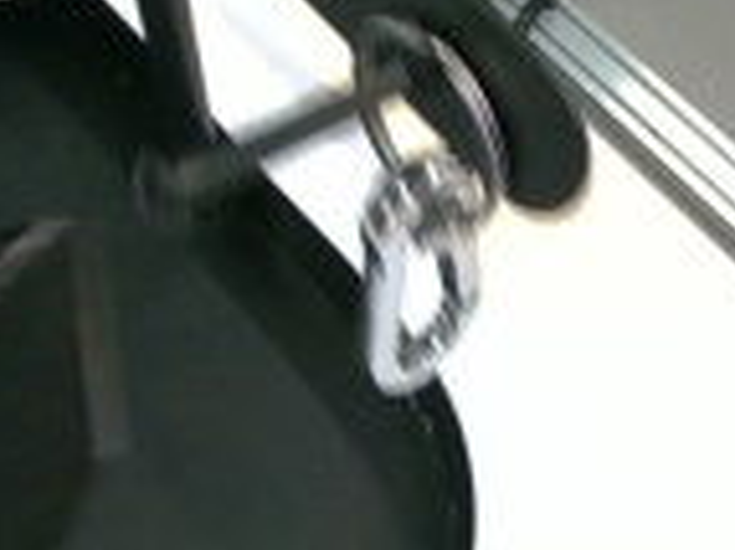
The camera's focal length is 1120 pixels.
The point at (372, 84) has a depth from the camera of 134 mm.
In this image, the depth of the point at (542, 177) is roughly 132 mm.
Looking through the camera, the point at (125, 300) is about 324 mm away.
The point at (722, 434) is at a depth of 315 mm.
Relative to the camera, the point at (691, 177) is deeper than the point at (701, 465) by 851 mm.
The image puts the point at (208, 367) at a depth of 315 mm.
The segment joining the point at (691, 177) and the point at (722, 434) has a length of 892 mm.
